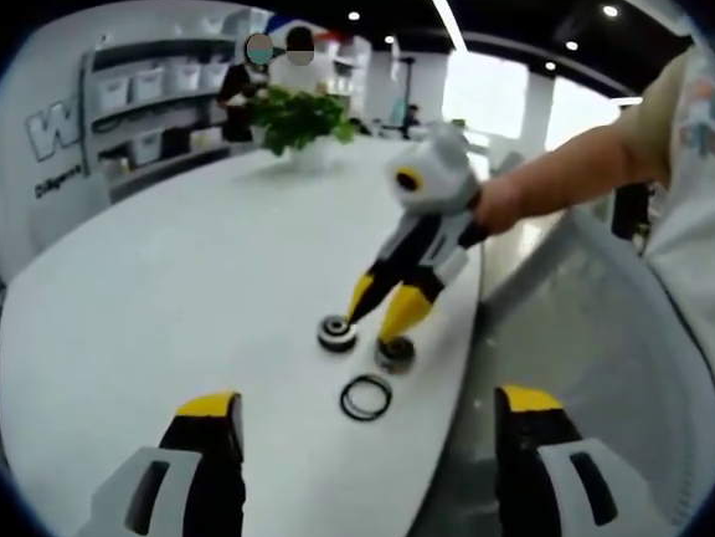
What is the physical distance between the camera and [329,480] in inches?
6.36

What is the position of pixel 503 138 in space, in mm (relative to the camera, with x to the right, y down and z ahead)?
(2686, -2421, 3926)

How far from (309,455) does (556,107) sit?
5.712 metres

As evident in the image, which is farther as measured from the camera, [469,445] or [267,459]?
[469,445]

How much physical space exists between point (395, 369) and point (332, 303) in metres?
0.122

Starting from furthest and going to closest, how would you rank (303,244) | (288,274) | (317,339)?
(303,244) > (288,274) > (317,339)

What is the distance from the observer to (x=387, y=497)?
15.0 cm

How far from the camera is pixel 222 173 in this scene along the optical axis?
88.5 cm

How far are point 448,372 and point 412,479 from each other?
12.3 cm

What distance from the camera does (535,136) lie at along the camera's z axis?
3.631 meters

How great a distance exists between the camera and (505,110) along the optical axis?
364.0cm

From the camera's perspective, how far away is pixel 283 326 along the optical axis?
11.81 inches

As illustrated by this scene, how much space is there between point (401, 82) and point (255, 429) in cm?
519.6

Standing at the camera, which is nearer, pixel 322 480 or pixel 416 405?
pixel 322 480

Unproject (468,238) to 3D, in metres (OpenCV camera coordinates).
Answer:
(0.097, -0.027, 0.217)

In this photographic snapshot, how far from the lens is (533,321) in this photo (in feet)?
0.840

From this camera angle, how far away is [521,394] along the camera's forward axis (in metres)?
0.085

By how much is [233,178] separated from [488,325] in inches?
34.76

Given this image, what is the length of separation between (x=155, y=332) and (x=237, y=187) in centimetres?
58.7

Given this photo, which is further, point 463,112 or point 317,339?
point 463,112

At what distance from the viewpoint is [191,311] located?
30.5cm

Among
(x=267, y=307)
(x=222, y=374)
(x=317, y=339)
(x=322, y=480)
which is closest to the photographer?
(x=322, y=480)

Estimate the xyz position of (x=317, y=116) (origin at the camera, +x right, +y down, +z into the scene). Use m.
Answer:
(-0.126, -0.468, 0.710)
